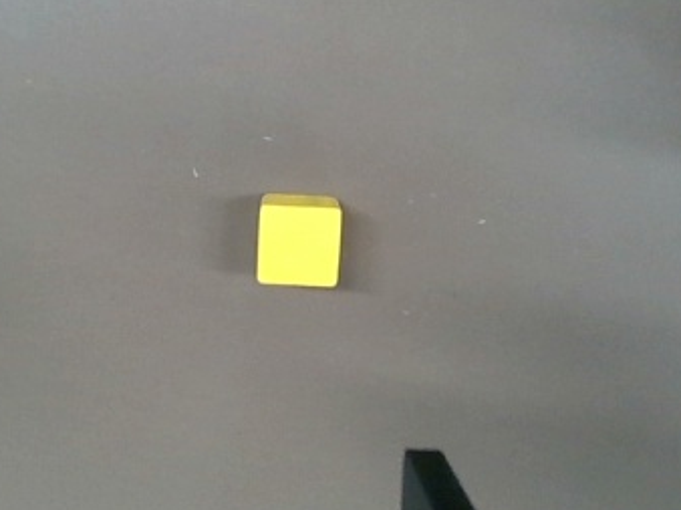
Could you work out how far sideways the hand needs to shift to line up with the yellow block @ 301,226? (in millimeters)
56 millimeters to the right
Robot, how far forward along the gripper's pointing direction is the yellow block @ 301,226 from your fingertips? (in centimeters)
31.7 centimeters
